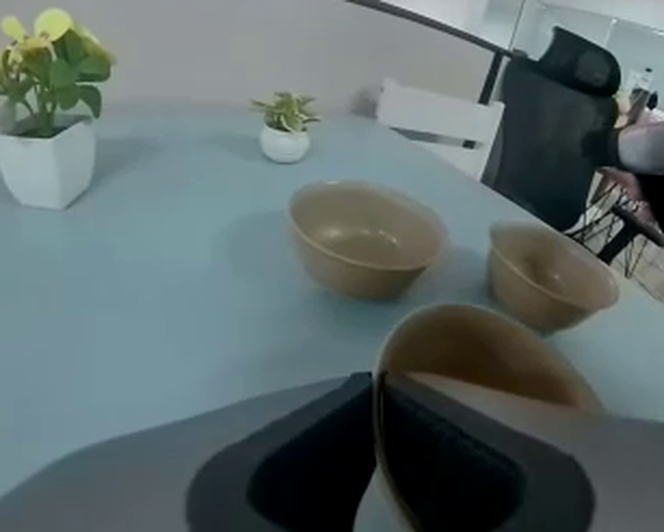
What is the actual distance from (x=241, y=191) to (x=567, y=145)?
112.5 centimetres

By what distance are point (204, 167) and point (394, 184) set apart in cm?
23.4

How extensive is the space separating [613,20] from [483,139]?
445.5 cm

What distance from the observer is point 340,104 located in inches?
26.70

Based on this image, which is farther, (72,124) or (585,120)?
(585,120)

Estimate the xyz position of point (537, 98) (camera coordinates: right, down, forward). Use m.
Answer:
(0.667, -0.533, 0.839)

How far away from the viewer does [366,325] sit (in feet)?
0.713

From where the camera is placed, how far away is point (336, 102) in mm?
668

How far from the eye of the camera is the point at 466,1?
290.9cm

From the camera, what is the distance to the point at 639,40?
2.322 metres

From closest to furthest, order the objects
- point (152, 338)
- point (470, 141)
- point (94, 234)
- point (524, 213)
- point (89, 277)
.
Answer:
1. point (152, 338)
2. point (89, 277)
3. point (94, 234)
4. point (524, 213)
5. point (470, 141)

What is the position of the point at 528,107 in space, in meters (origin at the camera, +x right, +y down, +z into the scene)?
(0.635, -0.502, 0.852)

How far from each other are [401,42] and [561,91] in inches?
25.19

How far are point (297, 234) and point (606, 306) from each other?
0.748 feet

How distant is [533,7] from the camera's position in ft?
10.183

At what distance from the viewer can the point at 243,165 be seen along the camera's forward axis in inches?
14.61

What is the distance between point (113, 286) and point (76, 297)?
0.025 m

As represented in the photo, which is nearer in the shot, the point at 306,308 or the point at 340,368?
the point at 340,368

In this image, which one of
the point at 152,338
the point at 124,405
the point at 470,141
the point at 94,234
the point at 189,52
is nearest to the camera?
the point at 124,405

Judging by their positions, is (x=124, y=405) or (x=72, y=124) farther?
(x=72, y=124)

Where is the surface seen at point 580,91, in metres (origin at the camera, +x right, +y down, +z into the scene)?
(0.851, -0.576, 0.819)

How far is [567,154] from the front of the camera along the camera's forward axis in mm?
913

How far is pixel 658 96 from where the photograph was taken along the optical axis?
241.6 cm
